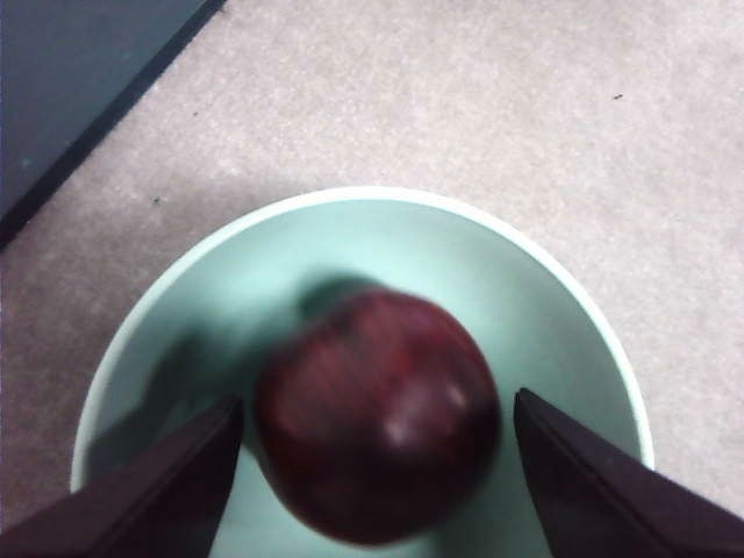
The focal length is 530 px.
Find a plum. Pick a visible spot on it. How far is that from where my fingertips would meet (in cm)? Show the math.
Where the fingertips would meet: at (385, 406), depth ≈ 12.3 cm
Plum: at (378, 412), depth ≈ 10.3 cm
Ahead = object depth - fingertip depth = 10.3 - 12.3 = -2.0 cm
Right of the fingertips ≈ -0.1 cm
Down from the fingertips ≈ -0.4 cm
Total distance = √(ahead² + right² + down²) = √((-2.0)² + (-0.1)² + (-0.4)²) = 2.0 cm
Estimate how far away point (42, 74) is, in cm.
17.7
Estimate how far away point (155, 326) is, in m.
0.115
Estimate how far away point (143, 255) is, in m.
0.170
